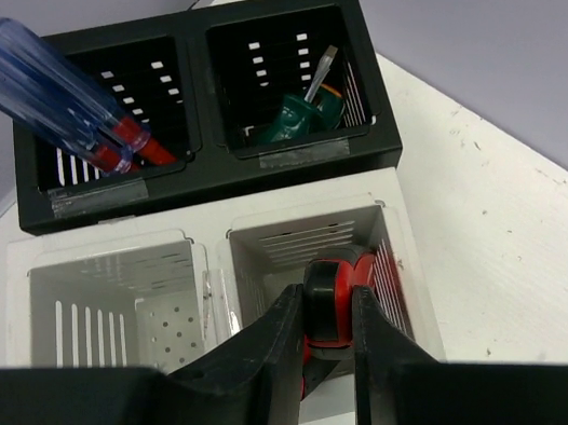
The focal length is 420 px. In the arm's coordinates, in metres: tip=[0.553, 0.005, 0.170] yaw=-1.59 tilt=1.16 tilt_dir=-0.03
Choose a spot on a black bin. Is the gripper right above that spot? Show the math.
Black bin: pixel (205, 73)
Spot straight below the gripper: (327, 295)
Gap right in the picture ≈ -0.065 m
Gap up in the picture ≈ 0.123 m
Picture right, in the arm's axes = (cos(yaw), sin(yaw)) = (cos(-1.59), sin(-1.59)) = (-0.019, -1.000)
Picture up, in the arm's axes = (-sin(yaw), cos(yaw)) = (1.000, -0.019)
Move = gap right × picture right + gap up × picture up = -0.065 × (-0.019, -1.000) + 0.123 × (1.000, -0.019) = (0.124, 0.063) m
New position = tip + move = (0.553, 0.005) + (0.124, 0.063) = (0.677, 0.068) m
Distance to move = √(0.124² + 0.063²) = 0.139 m
Lined up (within 0.02 m)? 0.139 ≥ 0.02, so no
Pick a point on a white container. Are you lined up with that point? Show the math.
White container: pixel (152, 289)
Spot straight below the gripper: (327, 295)
Gap right in the picture ≈ -0.115 m
Gap up in the picture ≈ 0.025 m
Picture right, in the arm's axes = (cos(yaw), sin(yaw)) = (cos(-1.59), sin(-1.59)) = (-0.019, -1.000)
Picture up, in the arm's axes = (-sin(yaw), cos(yaw)) = (1.000, -0.019)
Move = gap right × picture right + gap up × picture up = -0.115 × (-0.019, -1.000) + 0.025 × (1.000, -0.019) = (0.027, 0.115) m
New position = tip + move = (0.553, 0.005) + (0.027, 0.115) = (0.580, 0.120) m
Distance to move = √(0.027² + 0.115²) = 0.118 m
Lined up (within 0.02 m)? 0.118 ≥ 0.02, so no
